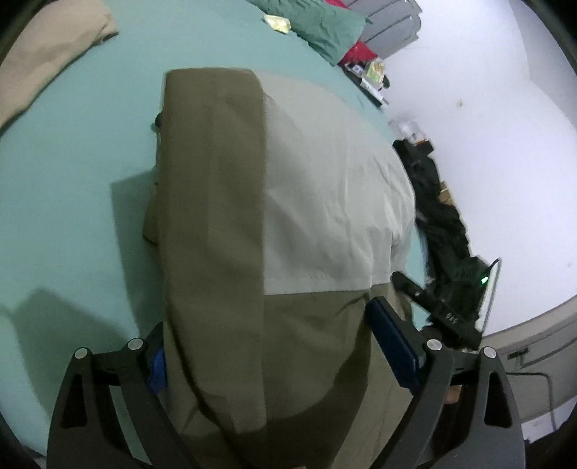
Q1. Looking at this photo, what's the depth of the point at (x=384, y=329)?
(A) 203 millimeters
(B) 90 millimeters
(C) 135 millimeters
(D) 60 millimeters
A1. B

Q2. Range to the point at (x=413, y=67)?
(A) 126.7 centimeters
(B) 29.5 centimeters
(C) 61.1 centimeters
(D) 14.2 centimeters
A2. A

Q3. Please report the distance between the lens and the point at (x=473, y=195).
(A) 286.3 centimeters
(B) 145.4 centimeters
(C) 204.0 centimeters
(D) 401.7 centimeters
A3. B

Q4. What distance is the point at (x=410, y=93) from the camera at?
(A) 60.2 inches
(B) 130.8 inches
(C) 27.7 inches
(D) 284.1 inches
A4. A

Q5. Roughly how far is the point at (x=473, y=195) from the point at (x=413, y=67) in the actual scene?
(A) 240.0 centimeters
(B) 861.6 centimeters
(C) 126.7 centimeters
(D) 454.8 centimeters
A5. C

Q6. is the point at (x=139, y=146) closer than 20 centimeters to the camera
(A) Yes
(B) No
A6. A

